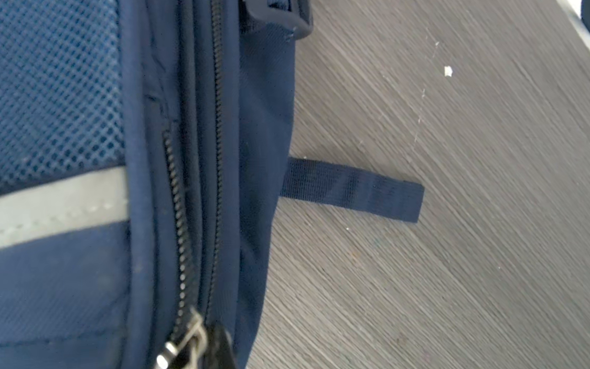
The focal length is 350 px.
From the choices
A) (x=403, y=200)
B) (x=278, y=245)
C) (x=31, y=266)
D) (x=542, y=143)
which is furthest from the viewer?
(x=542, y=143)

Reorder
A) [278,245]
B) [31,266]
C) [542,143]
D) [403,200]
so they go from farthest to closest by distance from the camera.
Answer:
1. [542,143]
2. [403,200]
3. [278,245]
4. [31,266]

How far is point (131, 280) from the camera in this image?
6.6cm

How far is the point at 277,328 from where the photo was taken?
238 mm

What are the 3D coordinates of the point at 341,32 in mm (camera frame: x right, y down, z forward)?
(28, -94, 237)

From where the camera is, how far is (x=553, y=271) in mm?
339

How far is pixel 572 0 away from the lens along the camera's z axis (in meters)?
0.33

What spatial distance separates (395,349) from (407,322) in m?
0.02

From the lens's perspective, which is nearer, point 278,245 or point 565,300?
point 278,245

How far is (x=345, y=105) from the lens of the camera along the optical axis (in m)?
0.24

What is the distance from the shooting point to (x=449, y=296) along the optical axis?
0.973 ft

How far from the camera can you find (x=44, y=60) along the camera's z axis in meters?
0.06

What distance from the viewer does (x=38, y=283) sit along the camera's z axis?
0.06 metres

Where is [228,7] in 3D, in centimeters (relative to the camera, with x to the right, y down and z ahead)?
(-2.3, -5.8, 11.7)

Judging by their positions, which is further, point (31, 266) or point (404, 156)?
point (404, 156)

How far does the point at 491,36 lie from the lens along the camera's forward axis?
0.30 meters

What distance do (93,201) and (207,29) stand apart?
0.223 ft

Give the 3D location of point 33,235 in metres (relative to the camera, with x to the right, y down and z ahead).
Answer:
(-0.049, 0.010, 0.059)

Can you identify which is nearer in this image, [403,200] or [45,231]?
[45,231]

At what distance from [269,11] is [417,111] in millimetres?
160

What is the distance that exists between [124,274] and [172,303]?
12 mm

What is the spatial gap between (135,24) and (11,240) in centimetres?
4.7

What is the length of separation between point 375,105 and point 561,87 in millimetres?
165
